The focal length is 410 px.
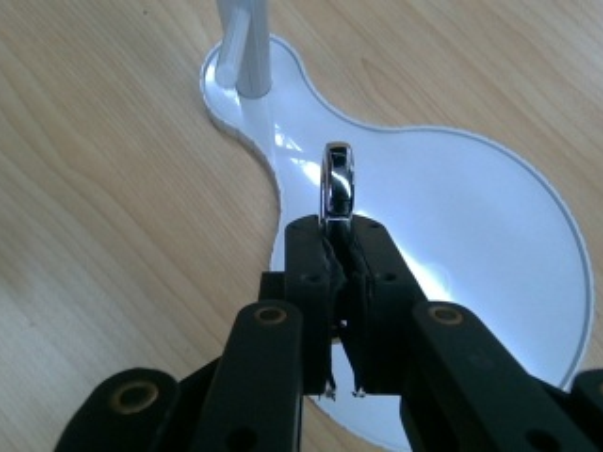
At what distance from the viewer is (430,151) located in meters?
0.225

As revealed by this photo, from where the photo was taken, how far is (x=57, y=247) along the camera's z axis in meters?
0.224

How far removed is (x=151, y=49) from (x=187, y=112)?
4.5cm

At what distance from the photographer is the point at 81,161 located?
0.230 metres

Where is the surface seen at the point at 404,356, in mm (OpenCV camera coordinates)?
(20, 25, 79)

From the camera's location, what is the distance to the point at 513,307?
0.214 metres

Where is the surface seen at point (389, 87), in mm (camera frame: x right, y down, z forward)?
(52, -82, 242)

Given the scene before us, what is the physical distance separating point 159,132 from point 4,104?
0.301ft

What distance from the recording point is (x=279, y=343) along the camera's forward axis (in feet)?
0.214

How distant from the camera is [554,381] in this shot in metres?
0.209

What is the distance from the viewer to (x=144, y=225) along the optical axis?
227 millimetres

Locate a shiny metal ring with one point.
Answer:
(338,183)

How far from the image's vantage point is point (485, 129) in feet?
0.789

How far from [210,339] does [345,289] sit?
147 millimetres

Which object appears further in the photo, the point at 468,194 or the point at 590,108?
the point at 590,108

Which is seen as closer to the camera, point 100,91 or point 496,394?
point 496,394

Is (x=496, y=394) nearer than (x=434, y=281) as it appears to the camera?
Yes

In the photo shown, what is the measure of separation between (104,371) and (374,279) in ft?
0.633

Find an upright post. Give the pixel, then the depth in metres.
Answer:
[242,48], 0.135 metres
